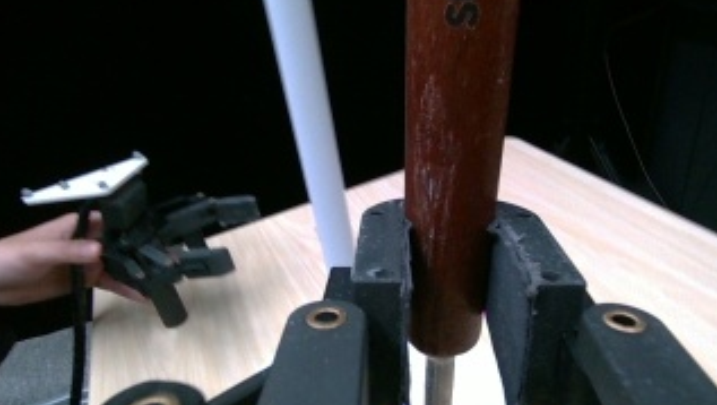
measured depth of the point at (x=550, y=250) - 78 mm
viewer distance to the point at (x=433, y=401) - 119 mm
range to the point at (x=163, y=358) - 462 mm
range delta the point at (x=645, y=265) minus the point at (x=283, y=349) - 395 mm
